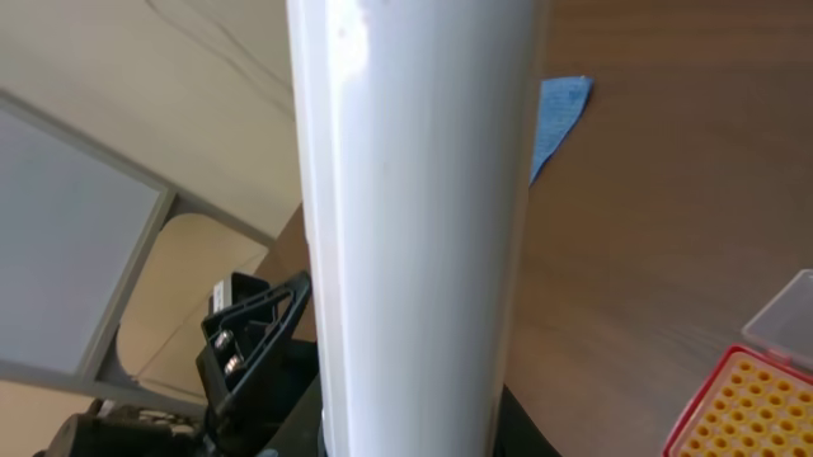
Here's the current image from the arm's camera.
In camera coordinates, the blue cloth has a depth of 503 mm.
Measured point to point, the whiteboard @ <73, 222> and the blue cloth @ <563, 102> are 1333 mm apart.
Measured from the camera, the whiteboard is 1182 mm away.
